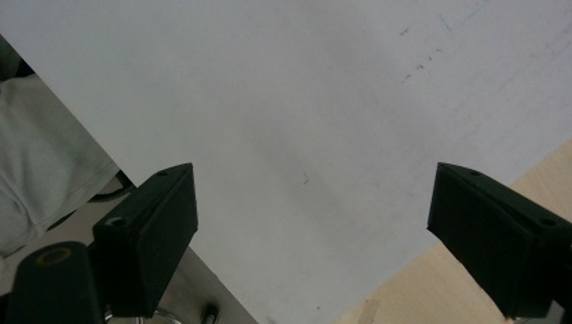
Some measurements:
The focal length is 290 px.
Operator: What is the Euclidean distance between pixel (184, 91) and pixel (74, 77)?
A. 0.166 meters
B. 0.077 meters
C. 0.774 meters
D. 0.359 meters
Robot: B
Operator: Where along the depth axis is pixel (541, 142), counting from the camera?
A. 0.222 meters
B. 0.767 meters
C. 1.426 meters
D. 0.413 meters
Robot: A
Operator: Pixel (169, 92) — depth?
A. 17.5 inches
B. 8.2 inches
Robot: B
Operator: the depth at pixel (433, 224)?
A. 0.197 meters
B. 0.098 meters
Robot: B
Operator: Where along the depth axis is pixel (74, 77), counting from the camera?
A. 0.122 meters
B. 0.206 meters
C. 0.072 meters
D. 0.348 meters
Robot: B
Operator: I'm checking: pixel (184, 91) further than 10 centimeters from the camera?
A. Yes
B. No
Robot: A
